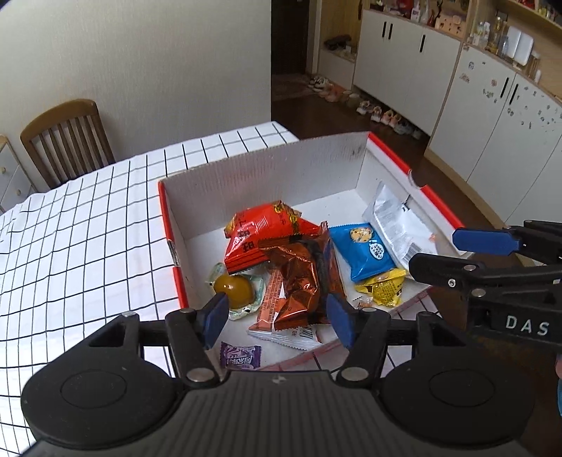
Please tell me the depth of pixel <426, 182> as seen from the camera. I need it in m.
I'd estimate 1.495 m.
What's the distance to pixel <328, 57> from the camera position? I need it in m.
The depth is 2.169 m.
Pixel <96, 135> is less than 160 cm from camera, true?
yes
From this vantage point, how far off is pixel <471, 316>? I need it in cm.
9.3 cm or so.
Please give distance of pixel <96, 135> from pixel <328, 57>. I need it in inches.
I get 90.4 in.
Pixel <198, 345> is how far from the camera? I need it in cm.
Roughly 7.5 cm.
